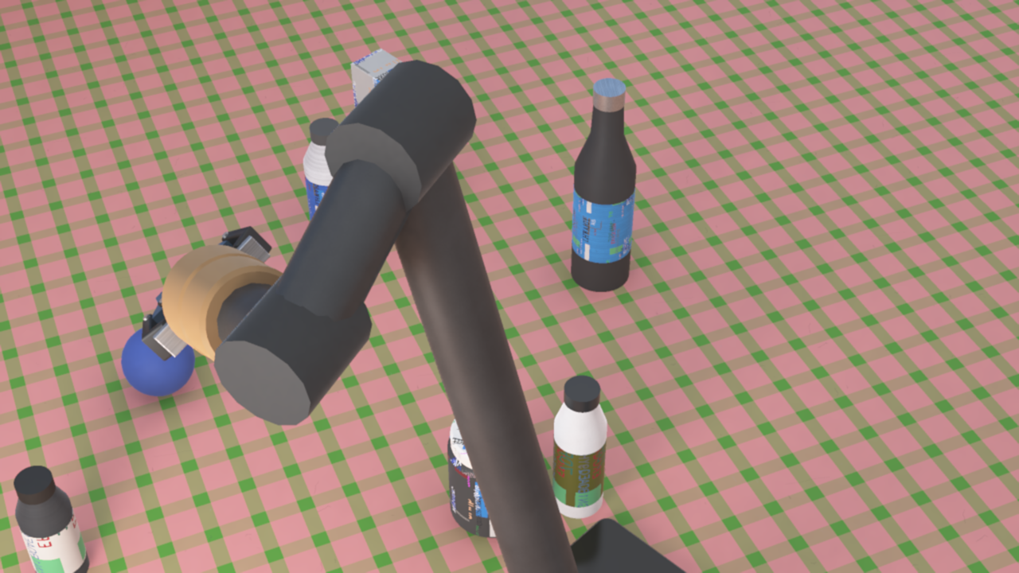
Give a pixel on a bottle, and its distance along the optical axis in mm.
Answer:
[579, 449], 1235 mm

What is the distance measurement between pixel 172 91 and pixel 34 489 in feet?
2.323

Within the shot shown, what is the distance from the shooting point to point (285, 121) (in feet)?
5.648

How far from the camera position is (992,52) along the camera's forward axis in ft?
5.970

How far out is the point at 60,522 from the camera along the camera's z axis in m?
1.197

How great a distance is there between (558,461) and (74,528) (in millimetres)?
403

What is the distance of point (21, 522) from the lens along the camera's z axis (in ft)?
3.915

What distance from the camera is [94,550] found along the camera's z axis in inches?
50.17

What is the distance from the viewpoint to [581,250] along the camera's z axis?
1.481 metres

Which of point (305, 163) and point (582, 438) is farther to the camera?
point (305, 163)

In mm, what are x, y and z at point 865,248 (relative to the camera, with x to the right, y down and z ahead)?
(372, -40, 1556)

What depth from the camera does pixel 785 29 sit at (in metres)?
1.858

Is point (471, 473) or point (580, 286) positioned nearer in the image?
point (471, 473)

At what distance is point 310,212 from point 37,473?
1.505ft

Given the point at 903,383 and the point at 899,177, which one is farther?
the point at 899,177

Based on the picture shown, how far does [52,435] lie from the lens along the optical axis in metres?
1.370

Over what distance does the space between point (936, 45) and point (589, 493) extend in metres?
0.859

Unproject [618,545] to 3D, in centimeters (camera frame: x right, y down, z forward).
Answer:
(9.3, 22.0, 126.6)
